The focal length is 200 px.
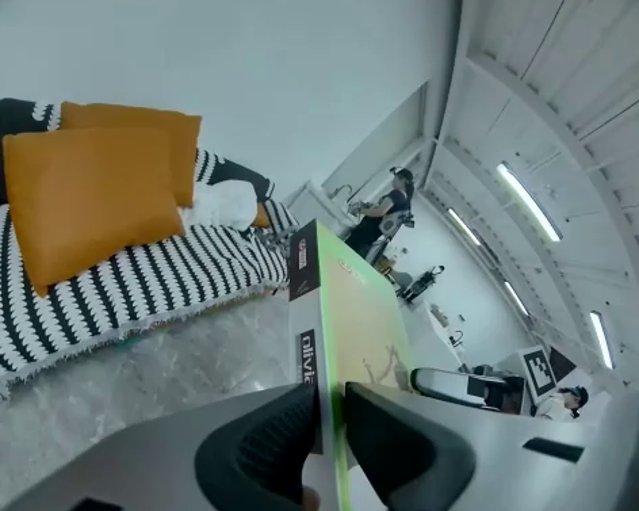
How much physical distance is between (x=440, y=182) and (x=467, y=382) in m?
5.747

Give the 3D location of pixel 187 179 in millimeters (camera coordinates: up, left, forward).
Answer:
(333, 556, 781)

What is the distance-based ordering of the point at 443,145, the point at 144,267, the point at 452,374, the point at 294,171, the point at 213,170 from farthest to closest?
1. the point at 443,145
2. the point at 294,171
3. the point at 213,170
4. the point at 144,267
5. the point at 452,374

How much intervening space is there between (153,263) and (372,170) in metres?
3.351

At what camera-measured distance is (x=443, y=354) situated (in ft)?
8.683

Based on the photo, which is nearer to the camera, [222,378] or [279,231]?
[222,378]

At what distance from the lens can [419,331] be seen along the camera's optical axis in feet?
10.476

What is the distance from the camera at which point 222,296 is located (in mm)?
809

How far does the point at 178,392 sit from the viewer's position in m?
0.651

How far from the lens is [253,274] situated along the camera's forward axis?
0.989 m

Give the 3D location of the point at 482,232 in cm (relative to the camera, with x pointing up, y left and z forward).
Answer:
(68.7, -406.7, 433.7)

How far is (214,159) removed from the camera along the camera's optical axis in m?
1.008

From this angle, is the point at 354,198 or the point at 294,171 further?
the point at 354,198

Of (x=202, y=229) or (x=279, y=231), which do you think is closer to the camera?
(x=202, y=229)

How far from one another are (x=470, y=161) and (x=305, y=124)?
3165mm

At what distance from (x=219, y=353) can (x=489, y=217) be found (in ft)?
17.954

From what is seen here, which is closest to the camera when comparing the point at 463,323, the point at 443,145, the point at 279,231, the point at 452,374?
the point at 452,374

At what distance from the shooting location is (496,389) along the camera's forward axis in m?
0.143

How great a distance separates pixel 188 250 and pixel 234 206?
426 millimetres

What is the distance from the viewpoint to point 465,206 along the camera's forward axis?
4.453 meters

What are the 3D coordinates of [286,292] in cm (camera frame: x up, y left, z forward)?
(-32.9, 30.4, 183.0)

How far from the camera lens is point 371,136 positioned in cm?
235.2

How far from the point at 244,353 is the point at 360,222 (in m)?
1.754
